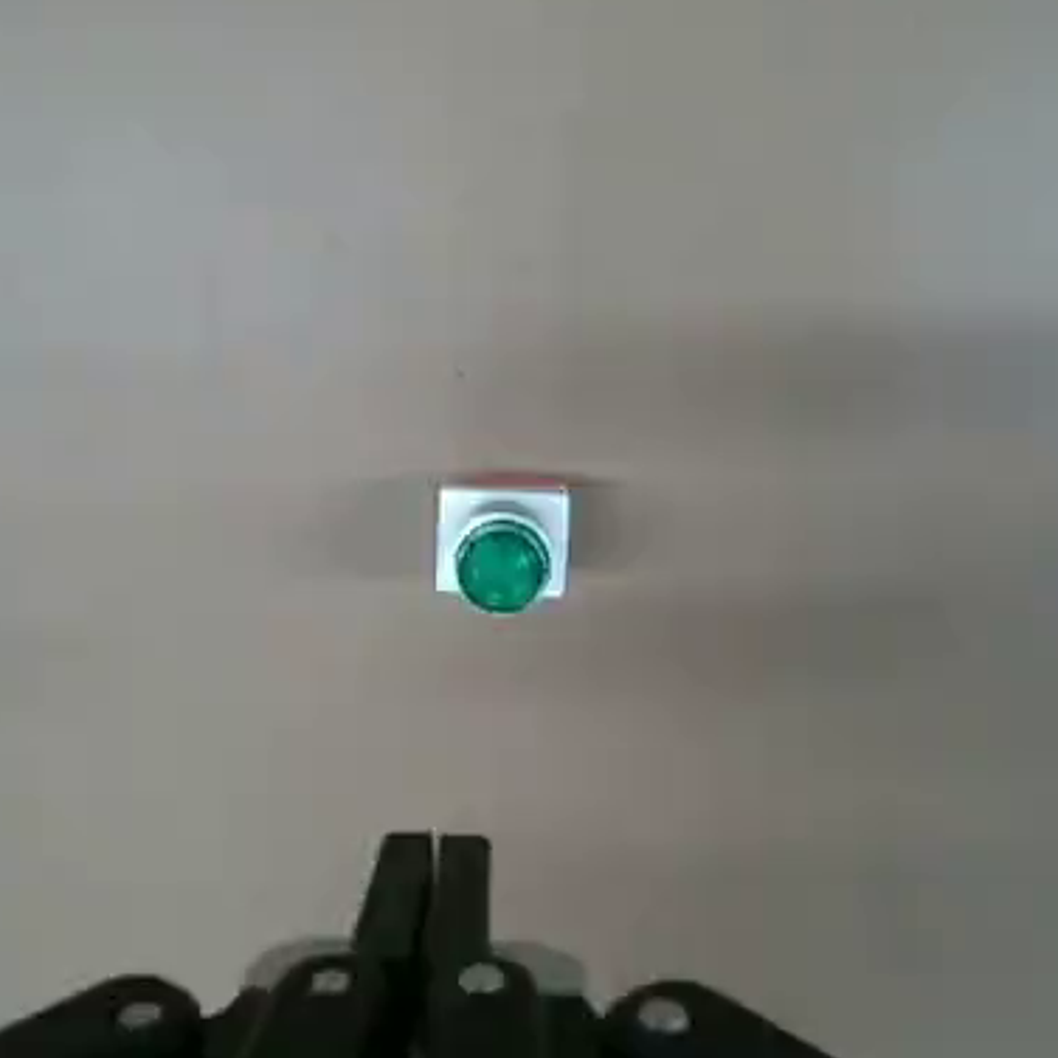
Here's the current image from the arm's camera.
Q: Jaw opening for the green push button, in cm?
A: 2.5 centimetres
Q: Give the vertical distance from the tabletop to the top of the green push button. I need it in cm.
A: Its top is 6.9 centimetres up.
